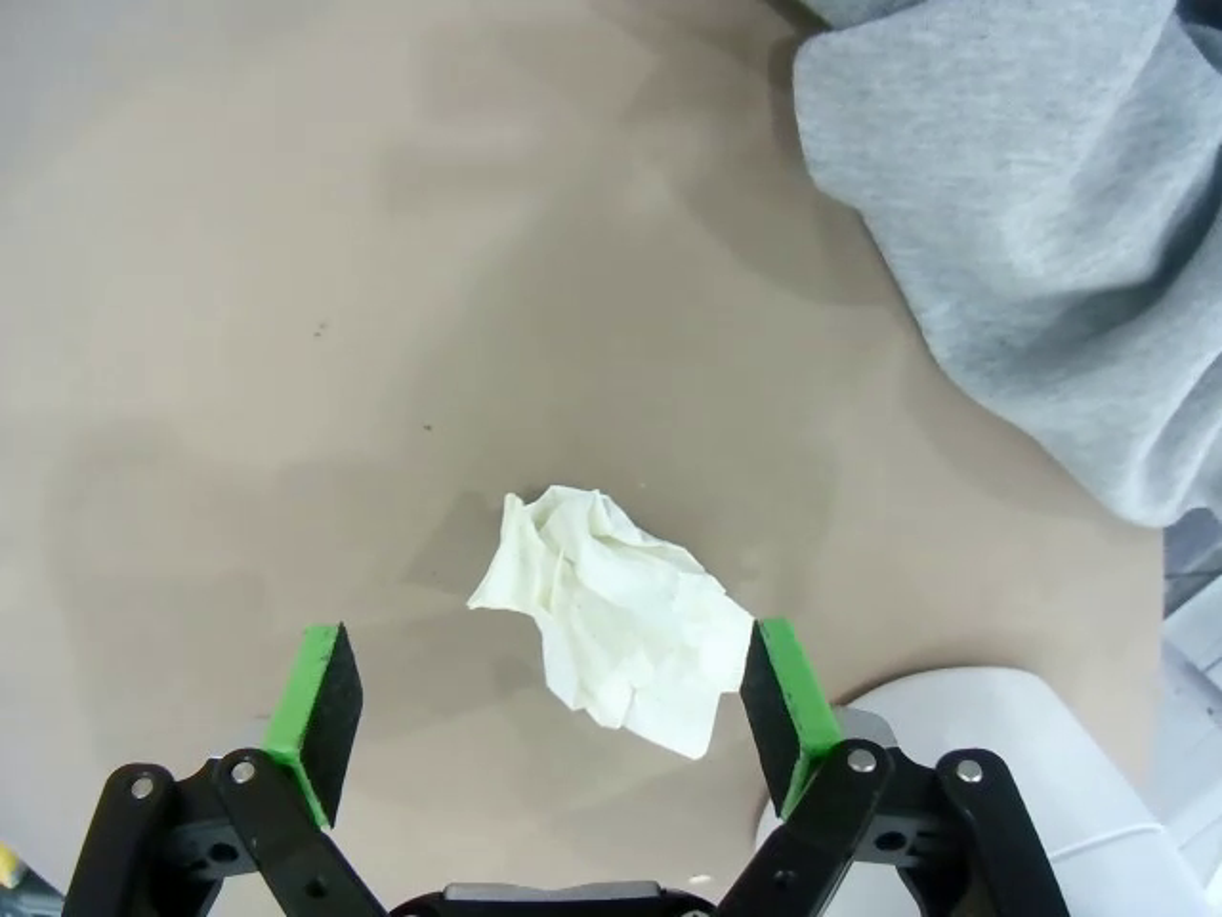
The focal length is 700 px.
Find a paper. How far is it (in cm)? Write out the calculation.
Location: (646, 639)
Edges: (500, 542), (721, 693)
Span in the image = sqrt((721 - 500)^2 + (693 - 542)^2) = 268 px
True span ≈ 7.4 cm
Depth = focal length * true span / span in the image = 700 * 7.4 / 268 = 19.3 cm
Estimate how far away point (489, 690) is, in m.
0.21
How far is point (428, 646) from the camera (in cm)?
20.1
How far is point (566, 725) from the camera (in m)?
0.22
